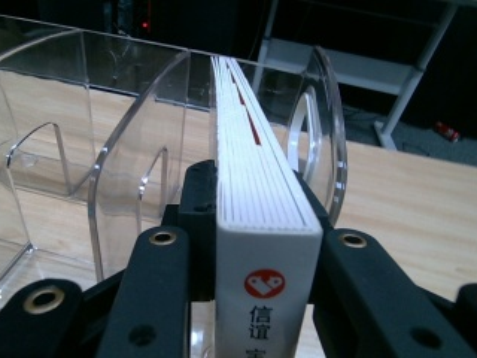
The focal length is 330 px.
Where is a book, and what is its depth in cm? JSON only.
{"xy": [261, 209], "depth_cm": 6.7}
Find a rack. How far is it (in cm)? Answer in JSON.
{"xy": [45, 157], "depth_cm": 30.4}
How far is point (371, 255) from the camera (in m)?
0.067
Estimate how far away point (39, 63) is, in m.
0.191
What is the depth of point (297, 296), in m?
0.068
